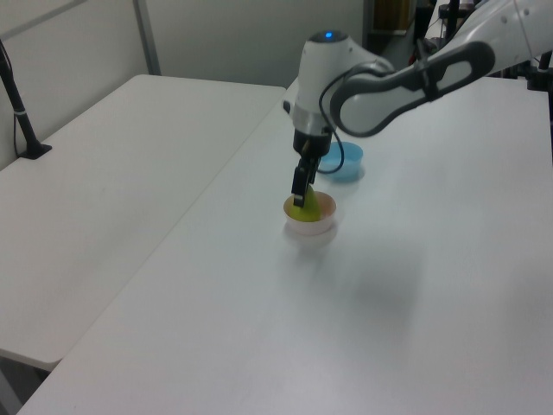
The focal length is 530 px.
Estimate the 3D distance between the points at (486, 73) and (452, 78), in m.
0.052
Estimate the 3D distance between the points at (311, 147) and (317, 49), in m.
0.191
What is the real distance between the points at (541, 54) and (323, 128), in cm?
37.1
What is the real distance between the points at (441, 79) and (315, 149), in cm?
28.6
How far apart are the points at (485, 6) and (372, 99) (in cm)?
21.9
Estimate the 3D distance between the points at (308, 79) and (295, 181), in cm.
20.0
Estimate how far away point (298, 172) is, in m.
1.013
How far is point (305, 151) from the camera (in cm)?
101.7
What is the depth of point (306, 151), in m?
1.015
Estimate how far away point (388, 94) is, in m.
0.824
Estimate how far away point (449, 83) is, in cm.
80.3
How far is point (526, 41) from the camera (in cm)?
77.9
